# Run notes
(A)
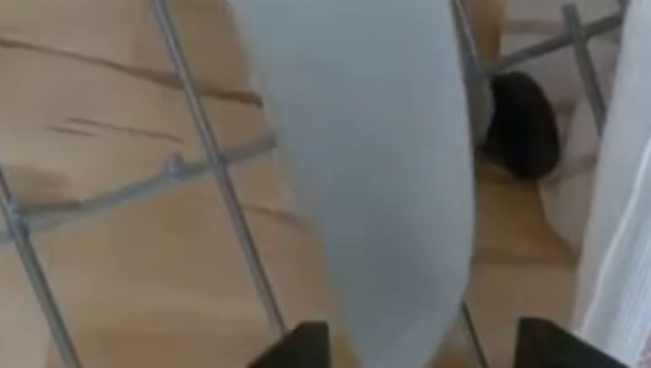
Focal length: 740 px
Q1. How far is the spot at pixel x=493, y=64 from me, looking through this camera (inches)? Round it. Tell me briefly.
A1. 12 in.

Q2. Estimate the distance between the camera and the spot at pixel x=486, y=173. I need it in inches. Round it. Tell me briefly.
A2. The depth is 13 in.

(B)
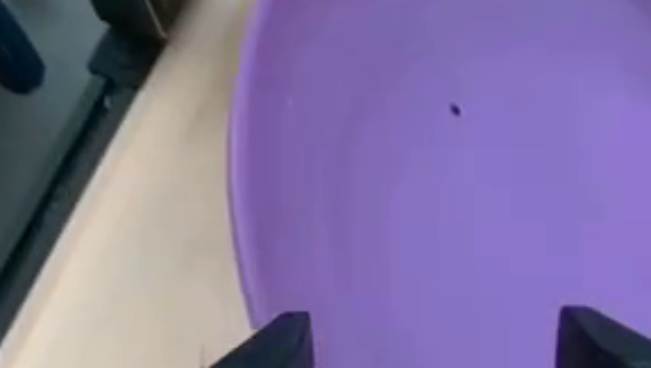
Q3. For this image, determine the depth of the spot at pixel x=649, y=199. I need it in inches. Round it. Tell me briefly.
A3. Looks like 8 in.

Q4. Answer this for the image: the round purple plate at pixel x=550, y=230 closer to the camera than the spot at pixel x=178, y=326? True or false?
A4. true

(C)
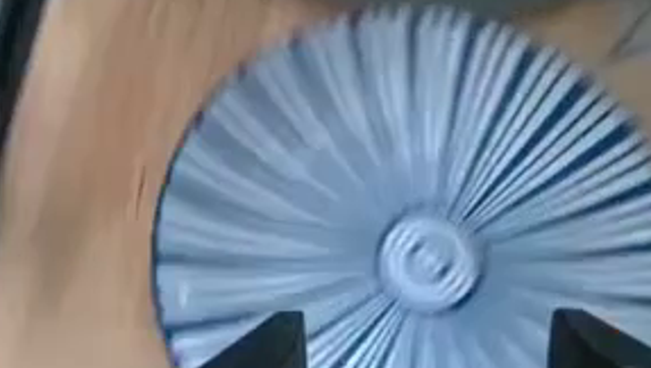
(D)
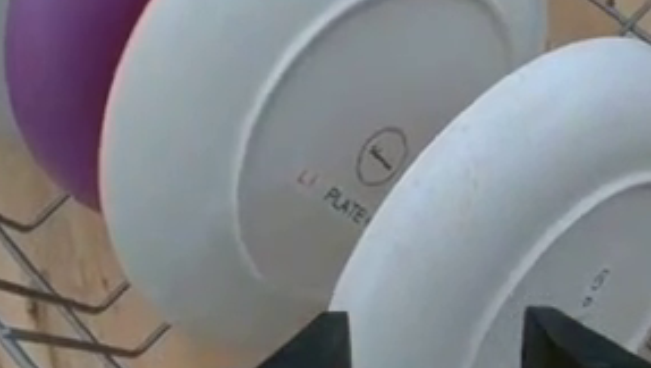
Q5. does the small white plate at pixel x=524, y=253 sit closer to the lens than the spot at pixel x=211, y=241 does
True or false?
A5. true

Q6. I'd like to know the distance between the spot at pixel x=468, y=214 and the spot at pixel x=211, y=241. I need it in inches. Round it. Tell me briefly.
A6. About 4 in.

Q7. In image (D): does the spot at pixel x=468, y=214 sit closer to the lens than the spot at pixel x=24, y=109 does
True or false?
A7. true

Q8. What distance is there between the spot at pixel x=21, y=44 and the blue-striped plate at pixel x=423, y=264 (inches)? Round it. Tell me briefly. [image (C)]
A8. ~8 in

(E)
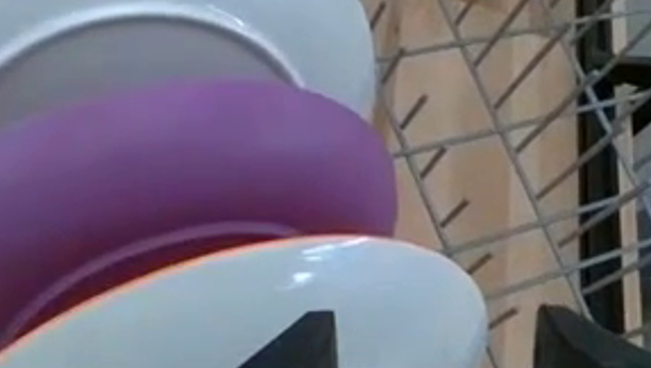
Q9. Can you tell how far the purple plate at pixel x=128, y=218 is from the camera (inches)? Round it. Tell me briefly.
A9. Maybe 8 in.

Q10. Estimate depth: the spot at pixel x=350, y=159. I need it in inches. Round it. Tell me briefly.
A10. 10 in or so.

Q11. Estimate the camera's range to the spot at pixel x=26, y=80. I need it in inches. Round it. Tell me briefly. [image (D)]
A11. About 10 in.

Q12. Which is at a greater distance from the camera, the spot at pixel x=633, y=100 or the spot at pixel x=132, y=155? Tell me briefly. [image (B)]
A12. The spot at pixel x=132, y=155 is more distant.

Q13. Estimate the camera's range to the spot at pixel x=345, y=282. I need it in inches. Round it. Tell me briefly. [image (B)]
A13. It's 6 in away.

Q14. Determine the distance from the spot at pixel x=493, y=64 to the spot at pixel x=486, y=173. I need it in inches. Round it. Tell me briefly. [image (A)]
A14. I get 2 in.

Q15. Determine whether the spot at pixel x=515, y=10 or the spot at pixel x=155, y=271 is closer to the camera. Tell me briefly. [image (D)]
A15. Should be the spot at pixel x=155, y=271.

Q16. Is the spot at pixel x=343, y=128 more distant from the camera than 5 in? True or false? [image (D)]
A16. true

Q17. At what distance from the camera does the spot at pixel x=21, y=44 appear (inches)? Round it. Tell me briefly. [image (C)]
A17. The depth is 13 in.

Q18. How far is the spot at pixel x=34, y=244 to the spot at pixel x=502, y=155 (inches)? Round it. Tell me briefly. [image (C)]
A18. Close to 8 in.

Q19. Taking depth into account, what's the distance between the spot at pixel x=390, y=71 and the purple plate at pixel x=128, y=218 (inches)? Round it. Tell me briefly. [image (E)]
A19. 13 in or so.

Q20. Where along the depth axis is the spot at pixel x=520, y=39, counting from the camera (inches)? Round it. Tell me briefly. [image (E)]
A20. 22 in or so.

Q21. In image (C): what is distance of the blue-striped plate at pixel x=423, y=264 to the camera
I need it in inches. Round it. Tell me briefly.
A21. Depth: 12 in.

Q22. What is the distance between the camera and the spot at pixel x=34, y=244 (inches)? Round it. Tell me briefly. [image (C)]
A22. The spot at pixel x=34, y=244 sits about 12 in away.

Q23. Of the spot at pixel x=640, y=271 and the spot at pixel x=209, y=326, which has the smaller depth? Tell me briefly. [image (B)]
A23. The spot at pixel x=640, y=271 is closer to the camera.

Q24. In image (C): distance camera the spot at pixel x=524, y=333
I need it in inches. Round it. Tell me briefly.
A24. Maybe 12 in.

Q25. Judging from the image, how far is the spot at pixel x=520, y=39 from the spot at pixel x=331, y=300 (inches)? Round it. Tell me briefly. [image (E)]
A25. Looks like 16 in.

